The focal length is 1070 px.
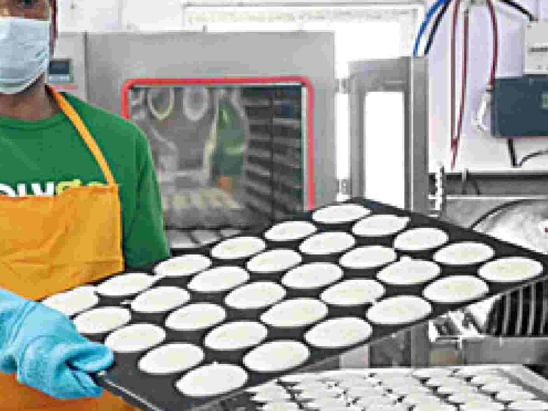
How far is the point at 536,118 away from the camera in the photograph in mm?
4782

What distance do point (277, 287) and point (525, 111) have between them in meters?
3.41

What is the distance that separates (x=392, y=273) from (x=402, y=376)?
956 mm

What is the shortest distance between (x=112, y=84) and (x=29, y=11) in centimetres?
144

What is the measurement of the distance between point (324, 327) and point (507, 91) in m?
3.51

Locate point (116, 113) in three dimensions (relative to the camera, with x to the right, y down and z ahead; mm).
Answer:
(-464, -273, 3192)

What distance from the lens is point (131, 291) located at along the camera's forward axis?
1582 mm

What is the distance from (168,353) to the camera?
145 cm

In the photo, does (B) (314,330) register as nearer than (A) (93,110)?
Yes

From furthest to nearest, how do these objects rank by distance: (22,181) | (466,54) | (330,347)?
(466,54) → (22,181) → (330,347)

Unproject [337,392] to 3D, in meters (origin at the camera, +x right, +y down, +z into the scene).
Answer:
(0.14, 0.41, 2.36)

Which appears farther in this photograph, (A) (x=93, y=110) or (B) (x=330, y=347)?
(A) (x=93, y=110)

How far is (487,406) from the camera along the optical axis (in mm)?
2203

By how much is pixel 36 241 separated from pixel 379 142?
4.71 ft

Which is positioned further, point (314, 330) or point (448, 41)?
point (448, 41)

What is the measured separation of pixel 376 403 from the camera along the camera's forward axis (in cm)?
226

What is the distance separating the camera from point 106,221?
1676 mm

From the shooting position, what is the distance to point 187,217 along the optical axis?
326 centimetres

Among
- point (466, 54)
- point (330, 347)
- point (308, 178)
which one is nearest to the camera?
point (330, 347)

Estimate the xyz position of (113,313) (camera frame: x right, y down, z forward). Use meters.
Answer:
(-0.23, 0.15, 1.53)

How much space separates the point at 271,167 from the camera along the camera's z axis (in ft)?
10.4

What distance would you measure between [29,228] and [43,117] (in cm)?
20

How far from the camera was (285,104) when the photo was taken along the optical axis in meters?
3.12
